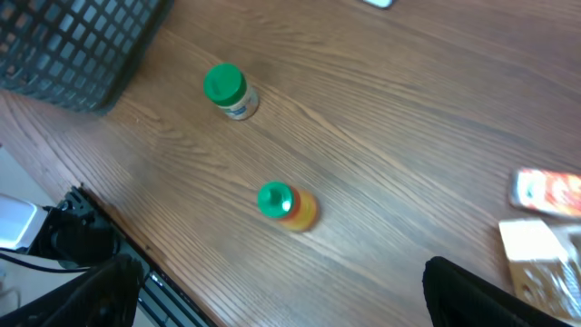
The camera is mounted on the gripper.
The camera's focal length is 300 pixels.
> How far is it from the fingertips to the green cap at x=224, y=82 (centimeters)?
I'd put it at 41.5 centimeters.
